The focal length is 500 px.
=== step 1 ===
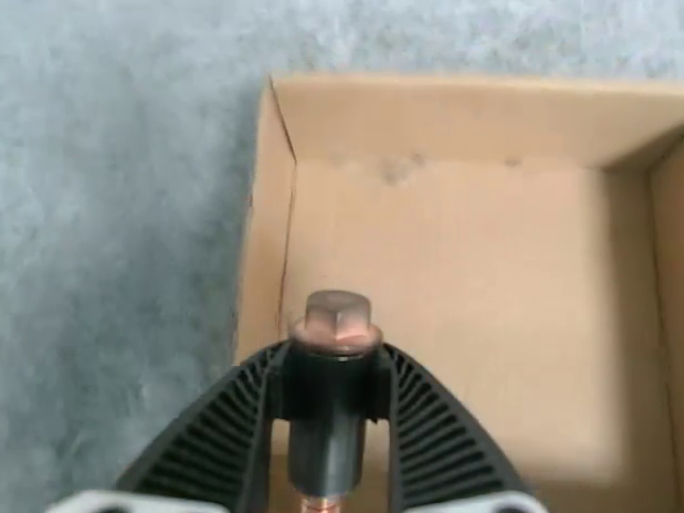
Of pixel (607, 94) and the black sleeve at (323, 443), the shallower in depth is the black sleeve at (323, 443).
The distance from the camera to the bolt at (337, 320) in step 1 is 4 inches.
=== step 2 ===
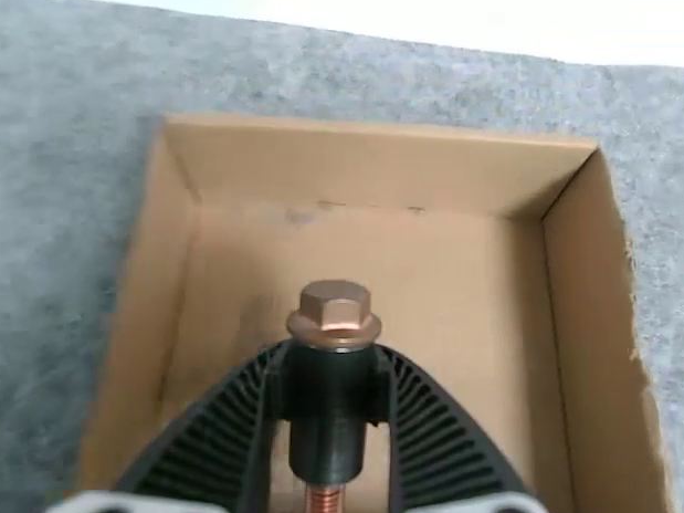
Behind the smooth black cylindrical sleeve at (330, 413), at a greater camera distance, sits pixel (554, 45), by 6 inches.
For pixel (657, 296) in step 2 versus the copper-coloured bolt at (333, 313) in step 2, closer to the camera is the copper-coloured bolt at (333, 313) in step 2.
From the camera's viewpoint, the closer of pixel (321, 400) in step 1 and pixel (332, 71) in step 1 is pixel (321, 400) in step 1.
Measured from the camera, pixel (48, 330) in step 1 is 8 inches away.
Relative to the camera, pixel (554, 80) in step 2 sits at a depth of 10 inches.
